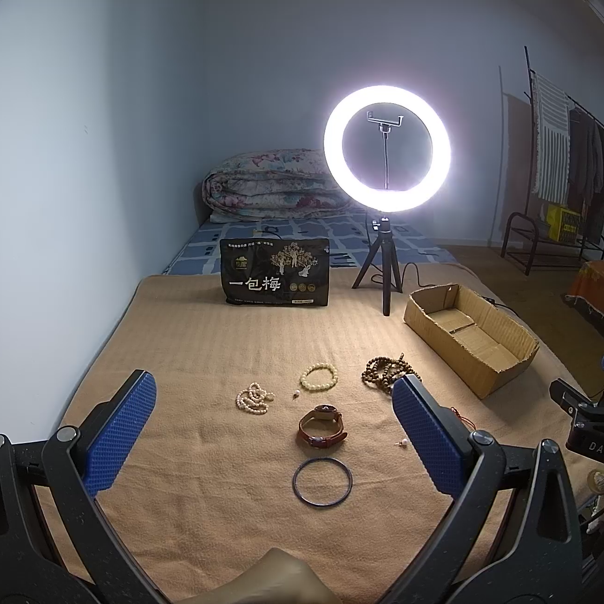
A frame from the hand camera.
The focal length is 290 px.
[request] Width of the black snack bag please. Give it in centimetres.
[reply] 14.5
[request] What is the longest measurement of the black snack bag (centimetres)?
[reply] 23.4
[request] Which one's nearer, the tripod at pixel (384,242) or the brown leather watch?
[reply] brown leather watch
